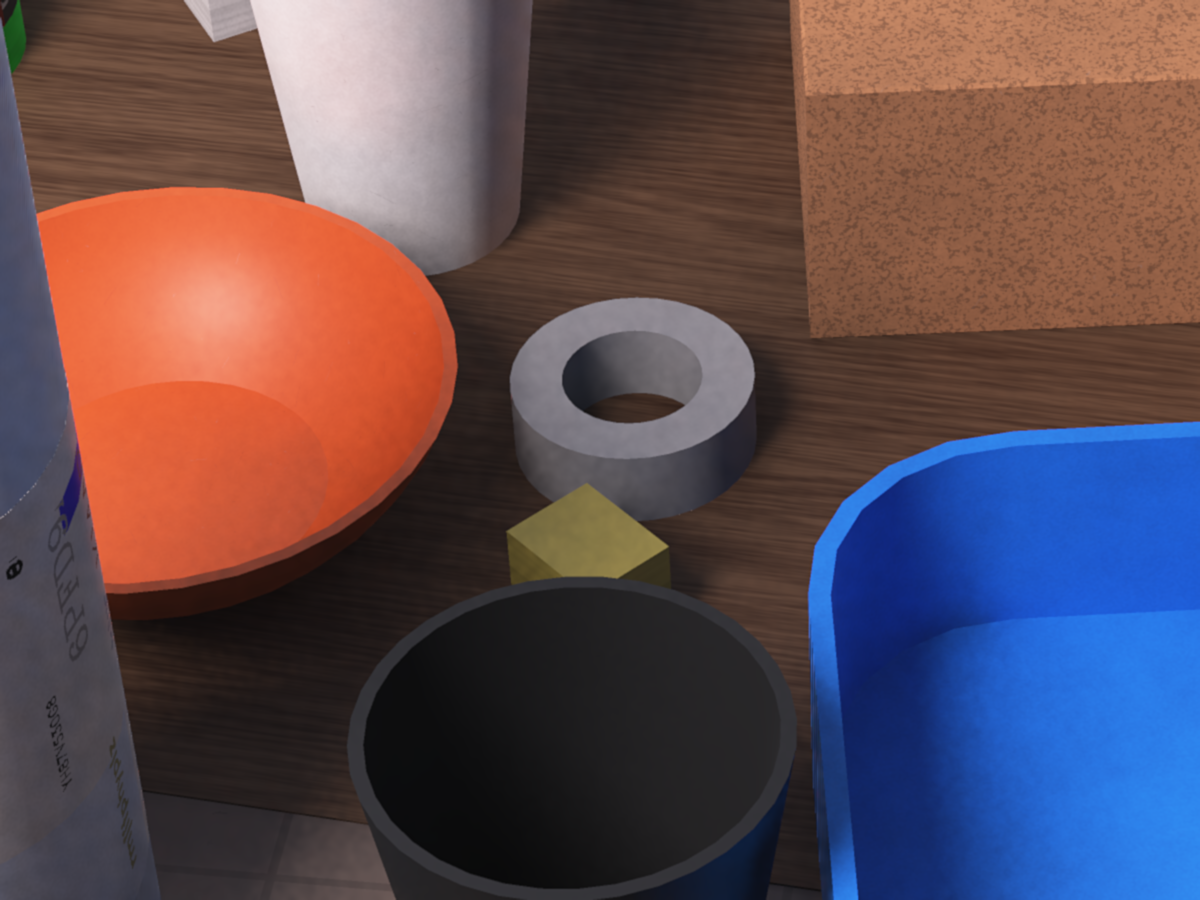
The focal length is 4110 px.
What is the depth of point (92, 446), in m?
0.947
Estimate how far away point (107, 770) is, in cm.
76.9
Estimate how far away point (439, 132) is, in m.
0.959
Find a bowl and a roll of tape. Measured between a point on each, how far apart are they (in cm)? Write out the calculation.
Bowl: at (238, 386), depth ≈ 96.0 cm
Roll of tape: at (627, 362), depth ≈ 95.1 cm
Offset in the image plane ≈ 9.1 cm
Depth offset = 96.0 − 95.1 = 0.9 cm
Total distance = √(offset in the image plane² + depth offset²) = √(9.1² + 0.9²) = 9.1 cm
